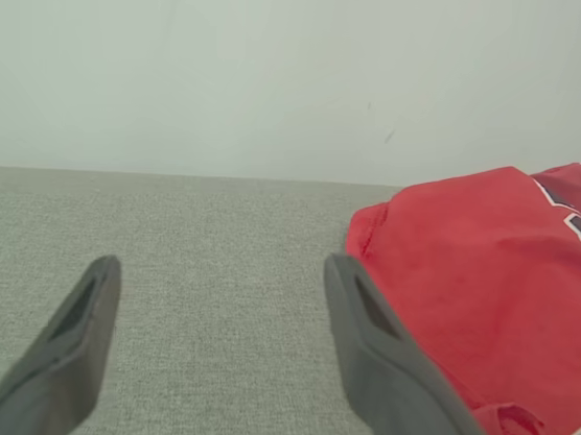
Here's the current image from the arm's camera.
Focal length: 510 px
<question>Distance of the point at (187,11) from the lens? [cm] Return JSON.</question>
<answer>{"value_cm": 55.9}</answer>
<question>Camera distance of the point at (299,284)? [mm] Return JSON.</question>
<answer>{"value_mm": 311}</answer>
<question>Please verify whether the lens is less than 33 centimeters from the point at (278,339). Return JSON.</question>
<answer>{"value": true}</answer>
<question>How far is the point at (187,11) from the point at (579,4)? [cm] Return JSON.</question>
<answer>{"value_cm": 44.7}</answer>
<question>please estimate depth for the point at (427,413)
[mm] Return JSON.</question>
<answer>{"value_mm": 75}</answer>
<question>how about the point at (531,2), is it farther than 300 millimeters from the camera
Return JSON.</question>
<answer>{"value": true}</answer>
